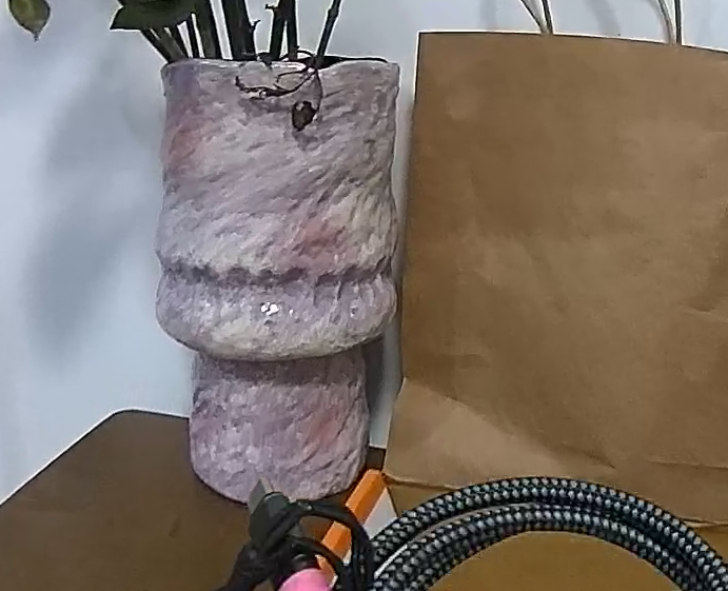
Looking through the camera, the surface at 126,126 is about 536 mm away.
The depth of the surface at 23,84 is 558 mm.
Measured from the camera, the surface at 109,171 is 549 mm away.
